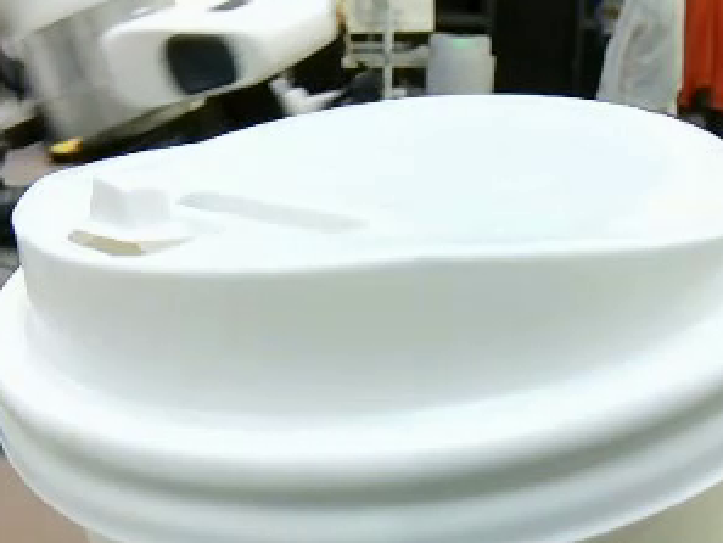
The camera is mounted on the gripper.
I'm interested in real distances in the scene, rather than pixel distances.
[INFO] distance from pixel (105, 42) to pixel (62, 8): 24 mm.
[INFO] est. distance pixel (210, 91) to pixel (66, 30): 67 mm.
[INFO] estimated depth of pixel (210, 91): 333 mm.
[INFO] pixel (66, 30) distance from viewpoint: 336 mm.
[INFO] distance camera to pixel (205, 118): 372 mm.
[INFO] pixel (105, 42) depth: 332 mm.
